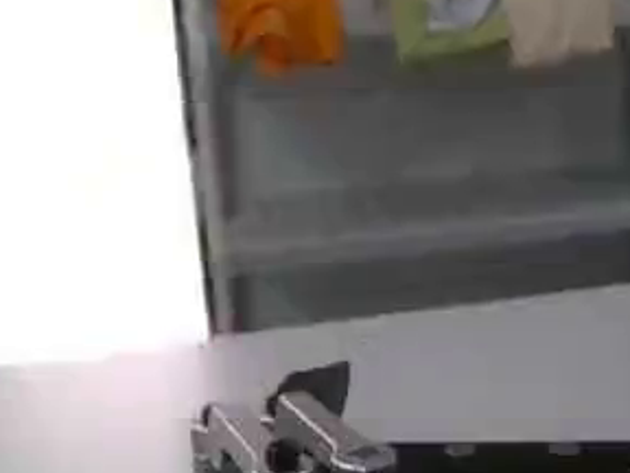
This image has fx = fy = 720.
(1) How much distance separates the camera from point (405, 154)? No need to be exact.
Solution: 1.5 m
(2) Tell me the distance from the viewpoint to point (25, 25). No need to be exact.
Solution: 1.7 m
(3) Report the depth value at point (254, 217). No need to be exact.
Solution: 1.4 m
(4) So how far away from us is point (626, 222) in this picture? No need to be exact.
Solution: 1.2 m
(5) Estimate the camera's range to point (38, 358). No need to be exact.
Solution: 1.9 m
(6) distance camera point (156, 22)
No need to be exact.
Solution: 1.7 m
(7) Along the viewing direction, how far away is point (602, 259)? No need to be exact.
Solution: 1.6 m
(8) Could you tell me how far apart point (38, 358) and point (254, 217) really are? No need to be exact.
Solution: 0.8 m
